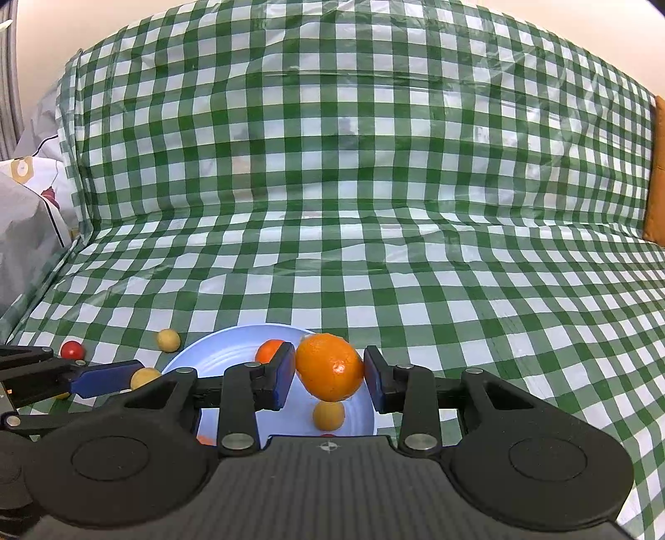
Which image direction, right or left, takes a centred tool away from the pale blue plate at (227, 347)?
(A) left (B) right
(B) right

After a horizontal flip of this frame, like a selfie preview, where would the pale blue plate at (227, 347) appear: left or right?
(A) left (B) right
(B) right

